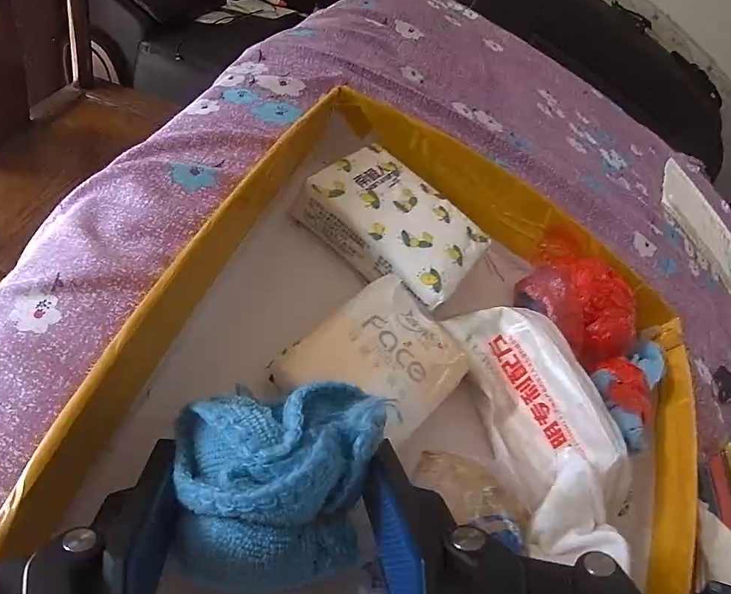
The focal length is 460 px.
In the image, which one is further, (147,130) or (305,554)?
(147,130)

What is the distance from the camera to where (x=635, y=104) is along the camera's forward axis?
4.135 ft

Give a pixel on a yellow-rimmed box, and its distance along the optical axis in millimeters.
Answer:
(158, 293), 108 millimeters

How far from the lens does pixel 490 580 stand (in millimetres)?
65

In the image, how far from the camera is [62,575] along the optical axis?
0.052 m

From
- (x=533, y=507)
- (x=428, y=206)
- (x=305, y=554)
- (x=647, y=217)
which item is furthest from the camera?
(x=647, y=217)

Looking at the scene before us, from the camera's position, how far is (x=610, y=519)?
5.43 inches

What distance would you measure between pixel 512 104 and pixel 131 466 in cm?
41.4

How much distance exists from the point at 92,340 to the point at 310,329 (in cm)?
7.6

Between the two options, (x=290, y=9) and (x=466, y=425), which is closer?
(x=466, y=425)

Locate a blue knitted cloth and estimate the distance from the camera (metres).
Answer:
(270, 464), 0.090 metres

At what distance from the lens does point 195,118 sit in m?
0.210

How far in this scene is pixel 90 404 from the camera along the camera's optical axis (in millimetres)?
89

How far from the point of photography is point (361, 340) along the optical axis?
0.150 m

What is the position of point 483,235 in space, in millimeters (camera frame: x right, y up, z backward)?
(54, 28, -202)

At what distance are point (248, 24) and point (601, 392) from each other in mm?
1171

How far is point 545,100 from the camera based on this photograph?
441 mm

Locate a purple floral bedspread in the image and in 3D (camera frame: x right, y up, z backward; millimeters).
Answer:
(128, 203), at (-92, 39, -161)

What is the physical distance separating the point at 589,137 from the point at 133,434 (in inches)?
19.80

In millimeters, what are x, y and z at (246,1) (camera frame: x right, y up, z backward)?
(-300, 876, -1108)
